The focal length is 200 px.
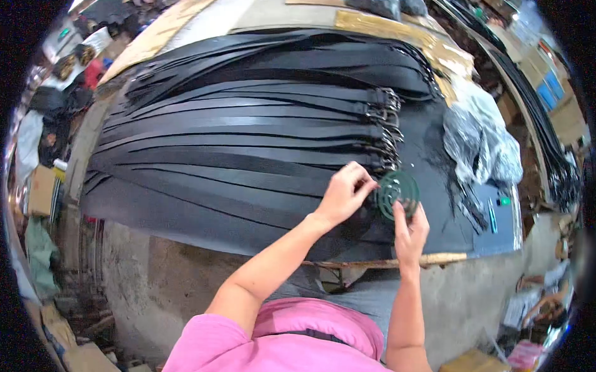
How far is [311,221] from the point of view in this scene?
32.3cm

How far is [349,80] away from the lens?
431 millimetres

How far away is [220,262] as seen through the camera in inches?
38.62

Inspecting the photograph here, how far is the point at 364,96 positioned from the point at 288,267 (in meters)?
0.425

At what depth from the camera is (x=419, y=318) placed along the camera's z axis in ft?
0.817

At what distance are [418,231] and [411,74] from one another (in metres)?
0.460

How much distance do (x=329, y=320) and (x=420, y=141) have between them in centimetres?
46.2

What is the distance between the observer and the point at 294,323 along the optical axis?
11.56 inches

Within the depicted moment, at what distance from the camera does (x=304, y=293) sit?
40.3 cm

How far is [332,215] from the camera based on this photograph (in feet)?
1.038

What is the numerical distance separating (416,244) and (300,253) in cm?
20.4

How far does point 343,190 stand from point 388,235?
0.456ft

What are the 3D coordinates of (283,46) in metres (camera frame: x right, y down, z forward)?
(-0.043, -0.394, 0.442)

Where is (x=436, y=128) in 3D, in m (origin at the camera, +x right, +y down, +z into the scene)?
(0.388, -0.168, 0.427)

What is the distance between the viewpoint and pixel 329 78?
433 mm

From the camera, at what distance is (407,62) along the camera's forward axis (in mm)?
432

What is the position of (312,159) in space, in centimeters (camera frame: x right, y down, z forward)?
(2.8, -5.3, 38.5)
